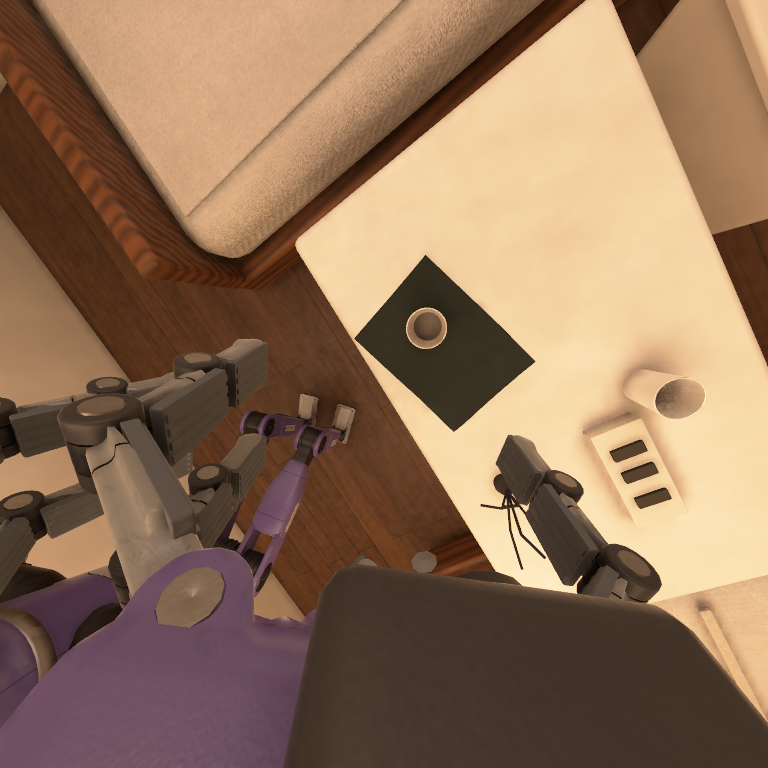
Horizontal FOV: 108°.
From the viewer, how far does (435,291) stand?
552 millimetres

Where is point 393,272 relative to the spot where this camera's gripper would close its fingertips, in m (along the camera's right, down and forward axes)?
(0.017, -0.246, 0.406)

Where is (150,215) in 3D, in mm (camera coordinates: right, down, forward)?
(-700, -505, 841)

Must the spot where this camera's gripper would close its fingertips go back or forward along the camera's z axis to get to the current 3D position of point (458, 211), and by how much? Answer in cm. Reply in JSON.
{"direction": "forward", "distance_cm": 36.1}

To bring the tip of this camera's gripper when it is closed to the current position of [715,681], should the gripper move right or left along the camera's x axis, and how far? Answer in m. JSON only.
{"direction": "right", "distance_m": 0.021}

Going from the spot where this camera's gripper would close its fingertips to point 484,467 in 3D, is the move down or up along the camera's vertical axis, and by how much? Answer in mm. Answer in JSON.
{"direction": "down", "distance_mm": 161}

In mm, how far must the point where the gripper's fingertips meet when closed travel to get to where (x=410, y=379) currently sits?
456

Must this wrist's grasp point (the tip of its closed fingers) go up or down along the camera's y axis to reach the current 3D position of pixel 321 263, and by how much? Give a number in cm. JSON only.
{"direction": "up", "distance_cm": 27.3}

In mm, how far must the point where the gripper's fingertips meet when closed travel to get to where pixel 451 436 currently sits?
498

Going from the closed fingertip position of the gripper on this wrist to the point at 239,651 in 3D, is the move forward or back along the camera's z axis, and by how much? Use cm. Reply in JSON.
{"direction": "back", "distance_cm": 12.0}

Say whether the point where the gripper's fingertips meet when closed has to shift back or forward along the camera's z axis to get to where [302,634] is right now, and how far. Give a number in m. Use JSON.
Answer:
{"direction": "back", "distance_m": 0.116}

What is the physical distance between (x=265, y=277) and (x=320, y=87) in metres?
0.670

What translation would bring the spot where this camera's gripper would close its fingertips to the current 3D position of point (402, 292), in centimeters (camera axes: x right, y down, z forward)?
(3.5, -20.8, 41.1)

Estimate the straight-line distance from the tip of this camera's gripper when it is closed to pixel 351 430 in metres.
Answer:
1.363

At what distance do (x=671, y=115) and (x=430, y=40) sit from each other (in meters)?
0.788

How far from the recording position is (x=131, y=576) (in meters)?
0.044

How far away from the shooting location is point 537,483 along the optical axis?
0.128m

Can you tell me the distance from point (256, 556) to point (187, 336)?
1.246 m

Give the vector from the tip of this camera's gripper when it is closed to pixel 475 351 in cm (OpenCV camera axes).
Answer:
(18.3, -9.0, 41.3)

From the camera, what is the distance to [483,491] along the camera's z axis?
637 mm
